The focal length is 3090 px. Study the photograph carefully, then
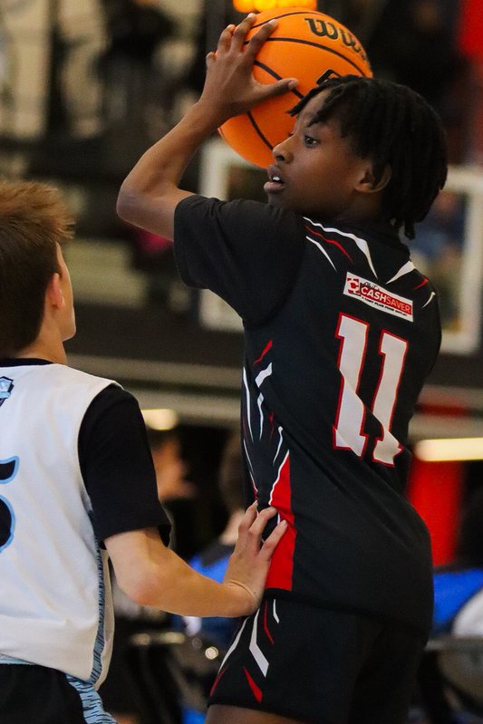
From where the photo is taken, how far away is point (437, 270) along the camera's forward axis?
22.6 metres

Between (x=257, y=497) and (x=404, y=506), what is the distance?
0.24 m

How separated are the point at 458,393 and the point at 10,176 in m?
3.90

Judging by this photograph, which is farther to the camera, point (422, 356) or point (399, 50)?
point (399, 50)

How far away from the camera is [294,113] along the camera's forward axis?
207 inches

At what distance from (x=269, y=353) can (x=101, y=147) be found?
20749mm

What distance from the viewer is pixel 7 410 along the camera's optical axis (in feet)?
15.7

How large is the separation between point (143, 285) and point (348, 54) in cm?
1902

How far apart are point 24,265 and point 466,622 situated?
13.9 feet

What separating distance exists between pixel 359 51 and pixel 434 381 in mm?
18586

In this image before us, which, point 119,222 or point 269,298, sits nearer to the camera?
point 269,298

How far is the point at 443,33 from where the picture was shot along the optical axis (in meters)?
25.9

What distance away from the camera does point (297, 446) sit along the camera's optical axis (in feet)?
16.1

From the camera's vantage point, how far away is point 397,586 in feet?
15.9

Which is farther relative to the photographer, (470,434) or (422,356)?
(470,434)

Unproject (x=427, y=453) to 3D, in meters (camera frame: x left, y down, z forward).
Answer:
(-1.75, 0.86, 29.07)

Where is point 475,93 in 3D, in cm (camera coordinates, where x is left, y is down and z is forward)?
(-183, -210, 2420)

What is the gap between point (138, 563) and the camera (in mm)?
4543

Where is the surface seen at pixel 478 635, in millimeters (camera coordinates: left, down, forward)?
(-606, 701, 7919)

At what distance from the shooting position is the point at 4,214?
494 cm

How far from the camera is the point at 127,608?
1259cm
